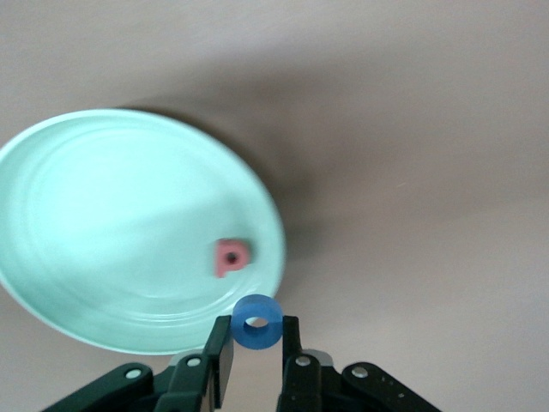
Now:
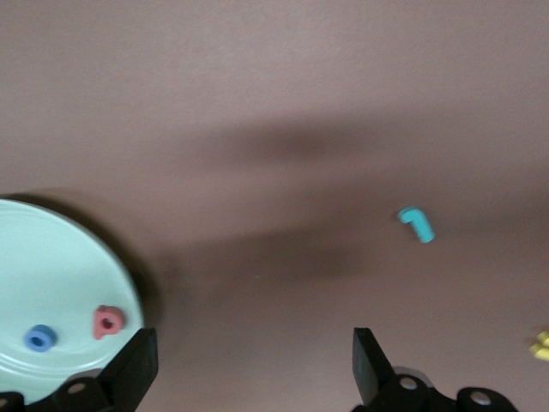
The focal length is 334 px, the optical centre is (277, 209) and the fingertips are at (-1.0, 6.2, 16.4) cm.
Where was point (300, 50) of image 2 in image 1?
out of view
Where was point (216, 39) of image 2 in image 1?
out of view
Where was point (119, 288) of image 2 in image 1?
[251, 217]
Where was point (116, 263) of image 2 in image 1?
[258, 189]
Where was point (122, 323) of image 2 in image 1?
[249, 256]
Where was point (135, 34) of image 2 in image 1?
out of view
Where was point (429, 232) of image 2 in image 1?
out of view
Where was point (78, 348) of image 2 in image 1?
[197, 291]
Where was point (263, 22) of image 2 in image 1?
out of view
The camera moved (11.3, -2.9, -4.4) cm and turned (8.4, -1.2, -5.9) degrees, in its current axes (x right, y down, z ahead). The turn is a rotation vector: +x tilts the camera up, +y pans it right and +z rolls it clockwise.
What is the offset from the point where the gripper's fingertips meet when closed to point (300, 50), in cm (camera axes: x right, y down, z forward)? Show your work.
Match in image 1: out of view, so can't triangulate
Estimated depth: about 22.7 cm
Right of the camera = (x - centre x) * depth / focal length = (300 - 277) * 22.7 / 334 = 1.6 cm
Down from the camera = (y - centre y) * depth / focal length = (50 - 209) * 22.7 / 334 = -10.8 cm
From the fingertips = (right, down, depth) - fingertips = (1.6, -10.8, 22.7) - (-1.0, 6.2, 16.4) = (2.6, -17.0, 6.3) cm
Is that point where the fingertips would close? no
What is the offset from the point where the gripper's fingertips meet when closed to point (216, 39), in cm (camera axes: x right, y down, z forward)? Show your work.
Match in image 1: out of view, so can't triangulate
Estimated depth: about 22.5 cm
Right of the camera = (x - centre x) * depth / focal length = (216 - 277) * 22.5 / 334 = -4.1 cm
Down from the camera = (y - centre y) * depth / focal length = (39 - 209) * 22.5 / 334 = -11.5 cm
From the fingertips = (right, down, depth) - fingertips = (-4.1, -11.5, 22.5) - (-1.0, 6.2, 16.4) = (-3.1, -17.7, 6.1) cm
Is that point where the fingertips would close? no
